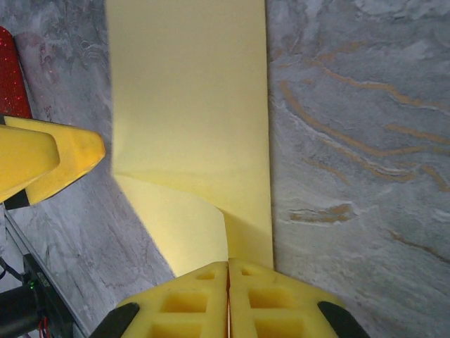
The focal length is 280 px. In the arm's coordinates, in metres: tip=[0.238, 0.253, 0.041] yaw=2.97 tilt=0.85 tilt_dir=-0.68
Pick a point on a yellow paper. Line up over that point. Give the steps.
Yellow paper: pixel (190, 66)
Where the gripper would land: (273, 252)
Gap right in the picture ~ -0.045 m
Gap up in the picture ~ 0.084 m
Picture right, in the arm's axes = (cos(yaw), sin(yaw)) = (cos(2.97), sin(2.97)) = (-0.985, 0.171)
Picture up, in the arm's axes = (-sin(yaw), cos(yaw)) = (-0.171, -0.985)
Move = gap right * picture right + gap up * picture up = -0.045 * (-0.985, 0.171) + 0.084 * (-0.171, -0.985) = (0.030, -0.090) m
Target = tip + move = (0.238, 0.253) + (0.030, -0.090) = (0.268, 0.163) m
Distance to move = sqrt(0.030**2 + (-0.090)**2) = 0.095 m
Lined up already (within 0.02 m)? 0.095 >= 0.02, so no
